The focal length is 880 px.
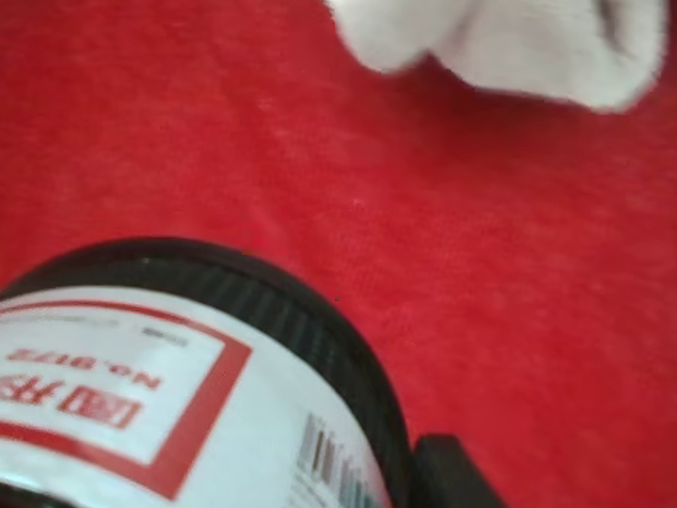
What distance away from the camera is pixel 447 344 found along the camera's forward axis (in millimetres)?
334

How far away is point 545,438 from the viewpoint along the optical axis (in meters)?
0.340

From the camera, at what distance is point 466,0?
24.8cm

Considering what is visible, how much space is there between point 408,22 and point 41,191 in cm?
15.6

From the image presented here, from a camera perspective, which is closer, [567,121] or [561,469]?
[567,121]

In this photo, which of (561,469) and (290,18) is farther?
(561,469)

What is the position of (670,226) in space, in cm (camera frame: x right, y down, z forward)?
(11.7, -1.0, 31.6)

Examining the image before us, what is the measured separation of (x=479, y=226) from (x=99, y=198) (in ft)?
0.462

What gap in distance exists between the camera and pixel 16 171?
330 millimetres

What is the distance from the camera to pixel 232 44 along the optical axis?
0.313 m

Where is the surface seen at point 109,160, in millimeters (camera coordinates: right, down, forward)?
(-84, -34, 327)

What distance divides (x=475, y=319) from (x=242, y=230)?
0.093 meters

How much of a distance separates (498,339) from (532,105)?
87mm

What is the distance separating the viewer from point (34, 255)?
339mm

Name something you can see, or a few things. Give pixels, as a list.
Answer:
- white-and-red label (89,401)

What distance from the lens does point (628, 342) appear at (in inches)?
12.91

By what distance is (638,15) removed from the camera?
0.247 meters
